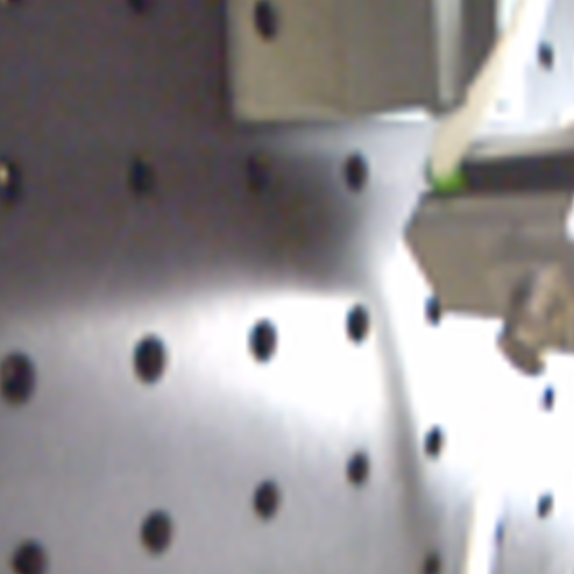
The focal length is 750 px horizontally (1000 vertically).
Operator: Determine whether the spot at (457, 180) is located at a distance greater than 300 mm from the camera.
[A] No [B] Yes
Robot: [A] No
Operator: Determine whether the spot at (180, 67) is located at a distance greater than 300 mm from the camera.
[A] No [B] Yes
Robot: [A] No
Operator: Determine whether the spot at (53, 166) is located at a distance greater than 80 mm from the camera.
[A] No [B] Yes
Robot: [B] Yes
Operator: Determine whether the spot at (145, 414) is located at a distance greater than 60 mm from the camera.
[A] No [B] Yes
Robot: [B] Yes
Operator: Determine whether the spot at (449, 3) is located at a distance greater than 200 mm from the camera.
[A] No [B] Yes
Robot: [A] No
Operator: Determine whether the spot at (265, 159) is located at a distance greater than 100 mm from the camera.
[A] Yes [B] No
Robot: [A] Yes
